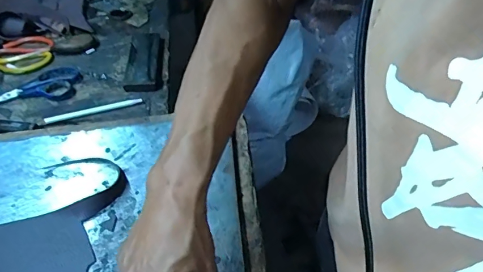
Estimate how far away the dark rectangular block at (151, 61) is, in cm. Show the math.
Endpoints: (142, 34), (142, 91)
Actual span ≈ 9.9 cm
Span in pixels = 91 − 34 = 57 px
Focal length ≈ 400 px
Depth = focal length × actual span ÷ span in pixels = 400 × 9.9 ÷ 57 = 69.5 cm
